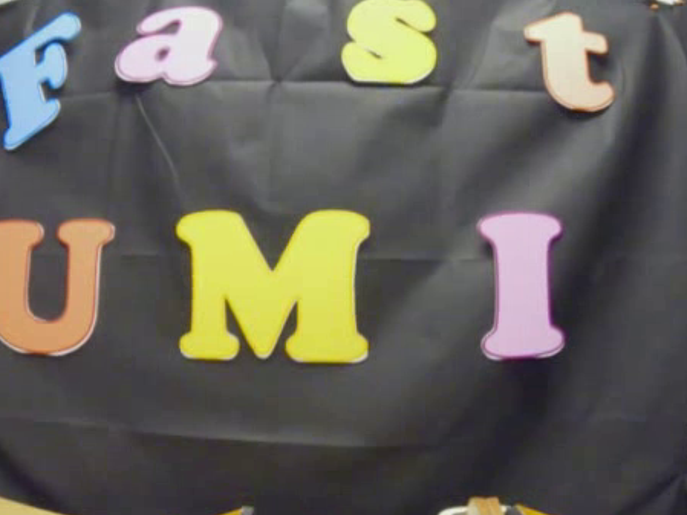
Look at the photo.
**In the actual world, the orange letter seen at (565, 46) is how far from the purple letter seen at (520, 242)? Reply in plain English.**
A straight line from the orange letter seen at (565, 46) to the purple letter seen at (520, 242) would be 22.4 inches long.

